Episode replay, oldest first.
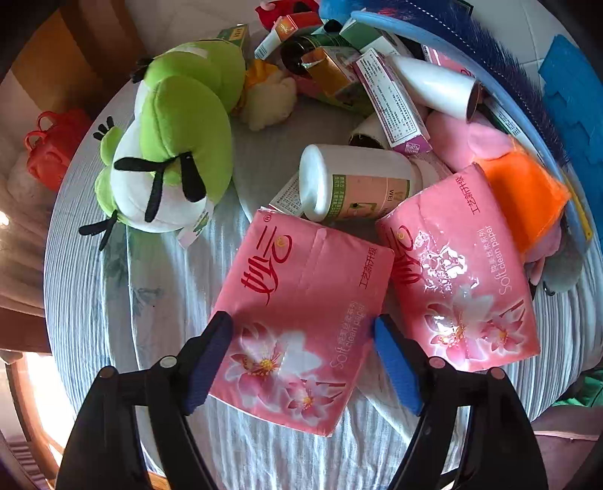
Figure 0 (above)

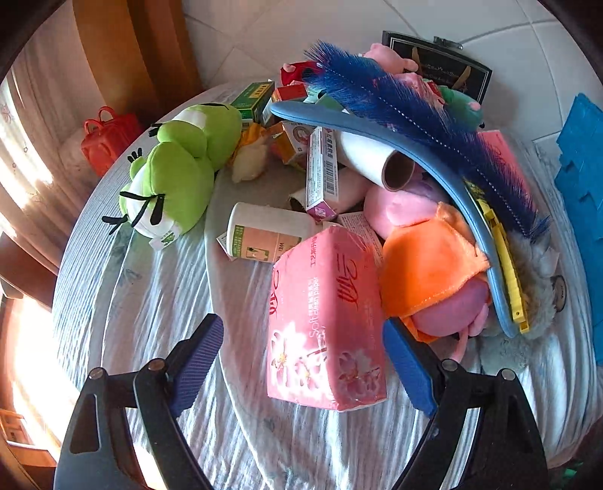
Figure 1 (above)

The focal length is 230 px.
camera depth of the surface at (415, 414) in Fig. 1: 150 millimeters.
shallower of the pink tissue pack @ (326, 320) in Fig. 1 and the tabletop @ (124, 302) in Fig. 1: The pink tissue pack.
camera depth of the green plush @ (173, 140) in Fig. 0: 89 millimeters.
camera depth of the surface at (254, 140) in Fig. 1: 281 millimeters.
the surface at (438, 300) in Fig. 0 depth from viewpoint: 110 millimeters.
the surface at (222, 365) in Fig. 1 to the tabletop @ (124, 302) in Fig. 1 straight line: 149 millimeters.
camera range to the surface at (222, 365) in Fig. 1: 182 millimeters.
